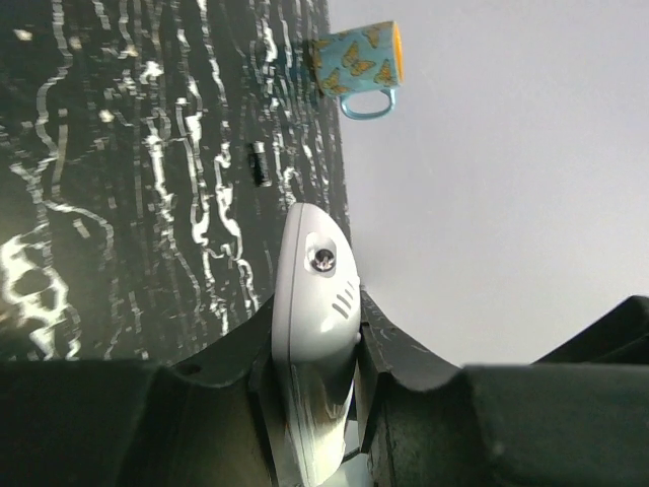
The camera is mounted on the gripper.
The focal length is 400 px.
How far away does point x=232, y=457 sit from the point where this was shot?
0.062 meters
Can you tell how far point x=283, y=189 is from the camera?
0.440 meters
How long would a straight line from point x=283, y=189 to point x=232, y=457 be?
0.392 meters
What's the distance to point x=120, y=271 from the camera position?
0.220 meters
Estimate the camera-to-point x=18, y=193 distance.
0.169 meters
